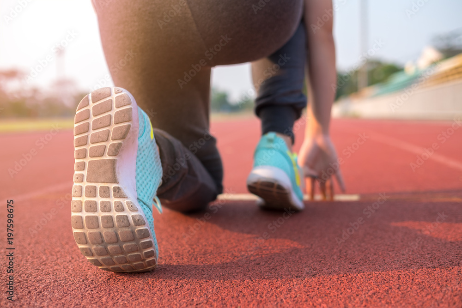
[request] Range to the teal running shoe near (115, 183) (mm)? Just the number.
[reply] 588
[request] Tell me how long the teal running shoe near (115, 183) is, end to end. Report lengths in mm. Just the number.
[reply] 245
